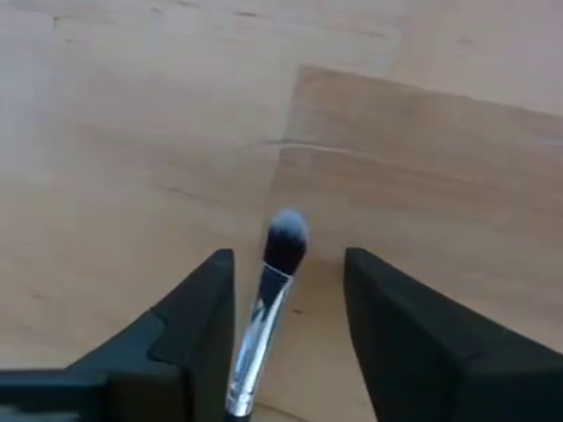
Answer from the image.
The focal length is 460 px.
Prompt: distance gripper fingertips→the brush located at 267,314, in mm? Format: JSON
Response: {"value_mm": 16}

